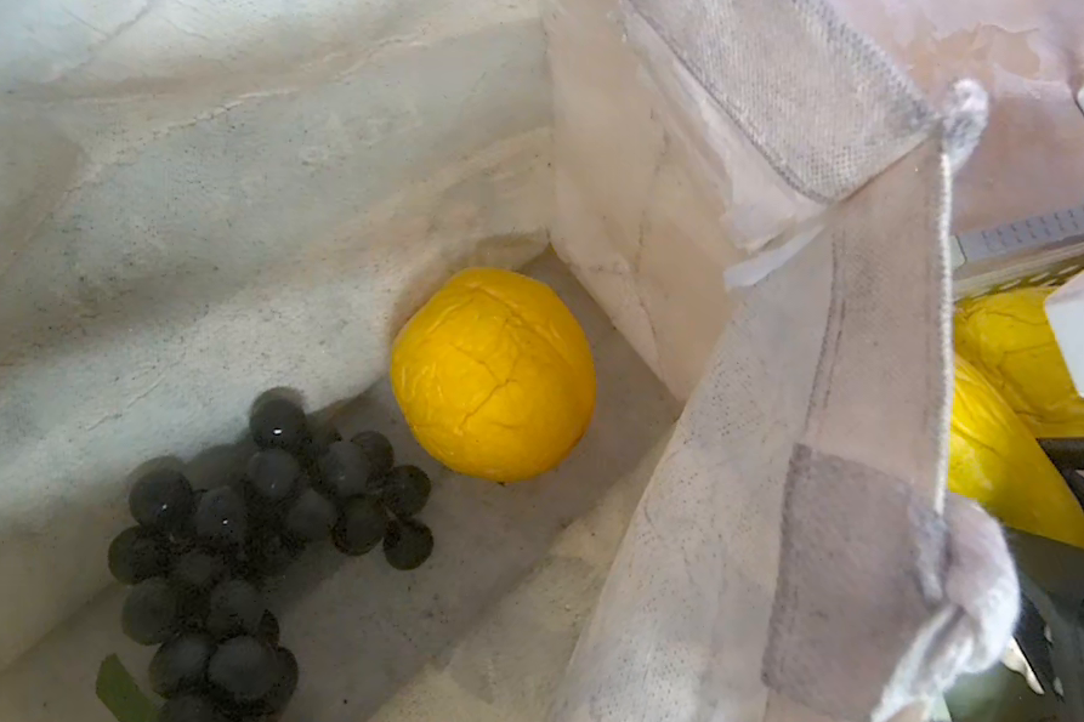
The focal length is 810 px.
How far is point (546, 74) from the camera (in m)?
0.266
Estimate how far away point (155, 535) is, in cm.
26.8
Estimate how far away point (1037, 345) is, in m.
0.318
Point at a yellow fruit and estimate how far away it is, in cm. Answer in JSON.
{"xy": [492, 359], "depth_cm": 27.6}
